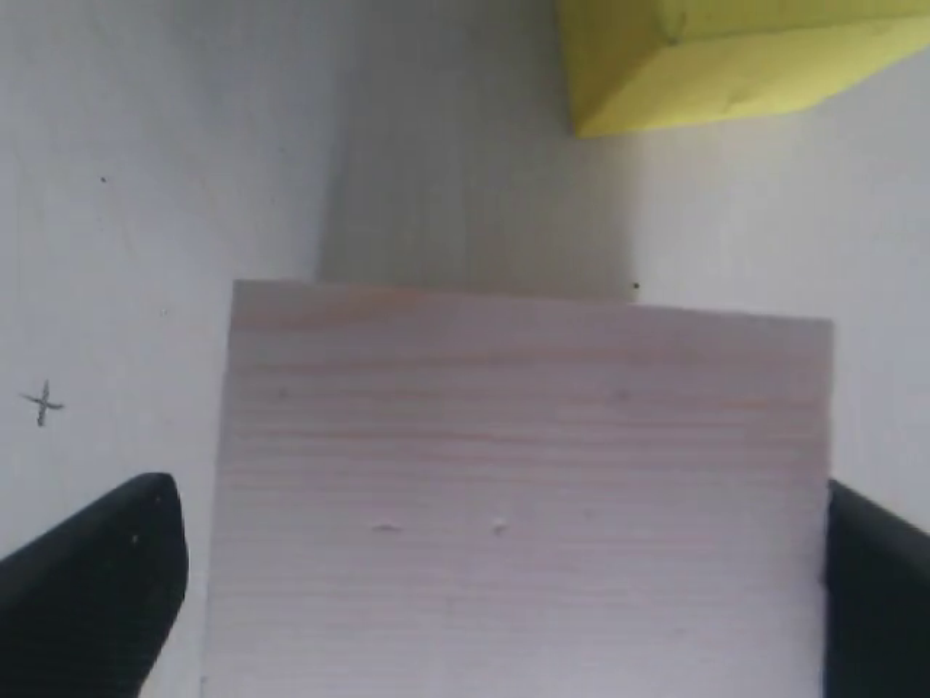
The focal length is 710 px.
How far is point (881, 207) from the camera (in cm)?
18.4
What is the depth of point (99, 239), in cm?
16.9
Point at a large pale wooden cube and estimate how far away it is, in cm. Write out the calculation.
Position in the image: (523, 438)
Opposite edges: (217, 489), (824, 511)
Span in pixels = √((824 - 217)² + (511 - 489)²) = 607 px
Physical span ≈ 8.2 cm
Distance from the camera = focal length × physical span / span in pixels = 710 × 8.2 / 607 = 9.6 cm
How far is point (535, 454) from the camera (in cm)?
9.7
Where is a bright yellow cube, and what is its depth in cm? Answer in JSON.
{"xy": [727, 60], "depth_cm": 13.0}
